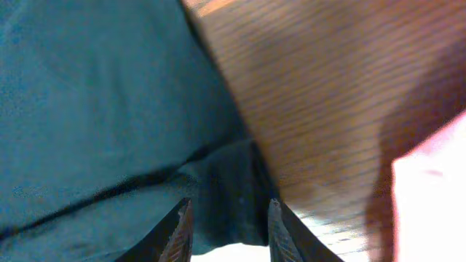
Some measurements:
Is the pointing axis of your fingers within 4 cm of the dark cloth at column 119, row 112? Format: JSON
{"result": false}

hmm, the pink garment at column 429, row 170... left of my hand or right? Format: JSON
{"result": "right"}

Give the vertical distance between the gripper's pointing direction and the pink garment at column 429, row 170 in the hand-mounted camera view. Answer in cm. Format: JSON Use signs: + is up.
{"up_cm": 2.2}

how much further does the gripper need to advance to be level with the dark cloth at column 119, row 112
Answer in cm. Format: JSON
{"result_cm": 5.8}

